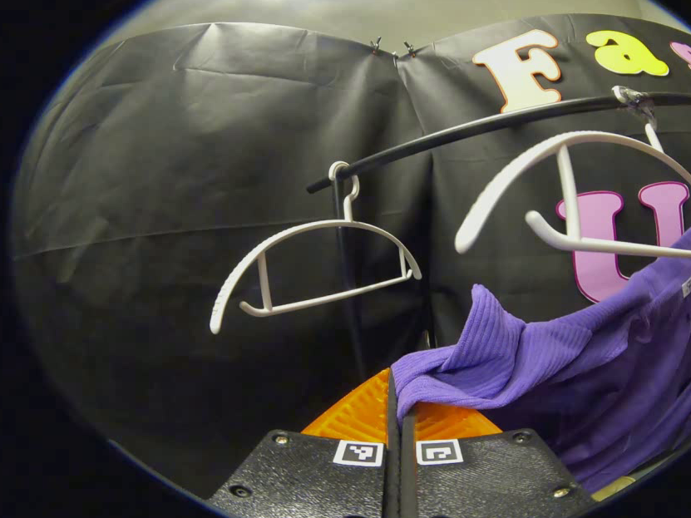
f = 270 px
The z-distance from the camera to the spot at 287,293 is 0.407 m.
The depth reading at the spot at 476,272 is 0.551 m.
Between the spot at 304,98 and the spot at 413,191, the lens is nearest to the spot at 304,98.
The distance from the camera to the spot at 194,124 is 0.349 m.
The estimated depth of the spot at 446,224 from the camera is 0.606 m.
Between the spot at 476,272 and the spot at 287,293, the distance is 0.415 m.
